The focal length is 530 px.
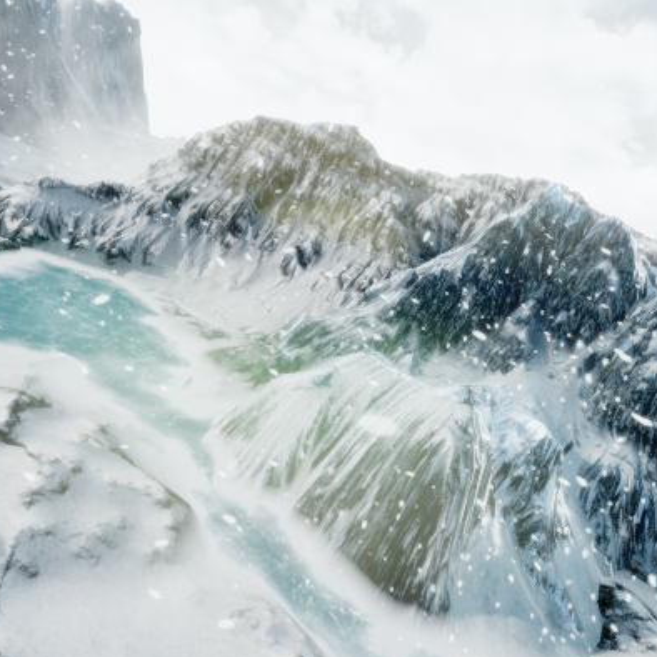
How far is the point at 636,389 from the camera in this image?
8.72 metres

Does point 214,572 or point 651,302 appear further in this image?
point 651,302

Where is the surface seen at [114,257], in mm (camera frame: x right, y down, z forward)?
(-4445, -1505, 10729)

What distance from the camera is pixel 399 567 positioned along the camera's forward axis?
4852mm

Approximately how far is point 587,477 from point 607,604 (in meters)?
1.84

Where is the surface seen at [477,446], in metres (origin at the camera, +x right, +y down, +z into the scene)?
(1.48, 1.12, 5.64)

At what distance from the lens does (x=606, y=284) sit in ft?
34.9

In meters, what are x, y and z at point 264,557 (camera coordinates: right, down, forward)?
(-0.58, 1.98, 5.04)

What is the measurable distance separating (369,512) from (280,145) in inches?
431

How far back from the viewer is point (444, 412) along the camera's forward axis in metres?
5.74

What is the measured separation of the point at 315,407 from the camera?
6.08 meters

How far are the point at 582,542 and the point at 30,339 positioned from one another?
23.3ft

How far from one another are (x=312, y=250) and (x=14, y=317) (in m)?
6.80

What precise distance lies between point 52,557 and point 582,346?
8.82m

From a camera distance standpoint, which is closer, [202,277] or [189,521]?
[189,521]

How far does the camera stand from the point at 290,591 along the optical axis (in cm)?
480

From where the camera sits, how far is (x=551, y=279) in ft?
35.2

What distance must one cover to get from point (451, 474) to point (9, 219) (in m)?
9.26

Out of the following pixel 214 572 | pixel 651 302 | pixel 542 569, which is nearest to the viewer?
pixel 214 572

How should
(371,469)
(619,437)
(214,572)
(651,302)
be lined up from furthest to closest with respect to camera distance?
1. (651,302)
2. (619,437)
3. (371,469)
4. (214,572)

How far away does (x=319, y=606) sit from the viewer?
189 inches

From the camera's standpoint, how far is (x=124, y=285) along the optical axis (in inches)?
405

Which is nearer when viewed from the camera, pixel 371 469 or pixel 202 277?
pixel 371 469
